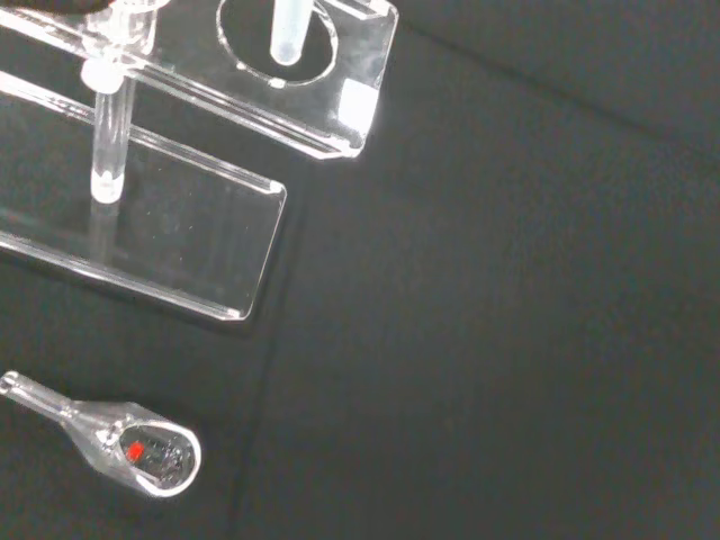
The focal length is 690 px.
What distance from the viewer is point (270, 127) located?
0.249 meters

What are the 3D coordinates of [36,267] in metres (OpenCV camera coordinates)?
(-0.178, -0.002, 0.379)

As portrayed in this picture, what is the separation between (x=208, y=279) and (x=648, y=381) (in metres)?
0.332

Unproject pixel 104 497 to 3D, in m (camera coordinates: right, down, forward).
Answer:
(-0.132, 0.116, 0.353)

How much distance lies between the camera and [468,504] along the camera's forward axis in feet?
1.402

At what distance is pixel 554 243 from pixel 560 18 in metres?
0.228

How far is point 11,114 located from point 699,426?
20.26 inches

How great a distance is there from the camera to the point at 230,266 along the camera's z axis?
16.56 inches

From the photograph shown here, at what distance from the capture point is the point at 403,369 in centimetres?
44.2

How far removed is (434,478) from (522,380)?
9.7 centimetres

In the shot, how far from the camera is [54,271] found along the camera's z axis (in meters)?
0.382

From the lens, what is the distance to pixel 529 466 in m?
0.453

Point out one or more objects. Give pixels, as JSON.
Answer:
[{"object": "stem", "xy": [289, 32]}, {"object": "small glass scoop", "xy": [124, 447]}]

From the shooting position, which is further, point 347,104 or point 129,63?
point 347,104

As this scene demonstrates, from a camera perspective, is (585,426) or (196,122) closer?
(196,122)

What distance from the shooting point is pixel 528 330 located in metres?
0.491

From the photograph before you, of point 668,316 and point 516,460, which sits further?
point 668,316

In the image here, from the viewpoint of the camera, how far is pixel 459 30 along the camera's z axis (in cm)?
56.8
